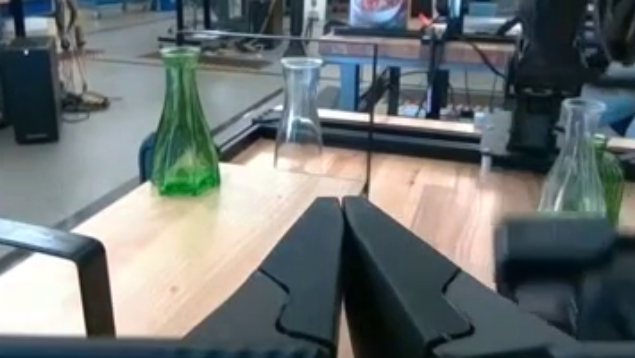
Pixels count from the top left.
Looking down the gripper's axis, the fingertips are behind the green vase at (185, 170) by 0.38 meters.
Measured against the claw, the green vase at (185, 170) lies left.
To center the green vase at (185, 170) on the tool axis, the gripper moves 0.11 meters to the left and 0.16 meters down.
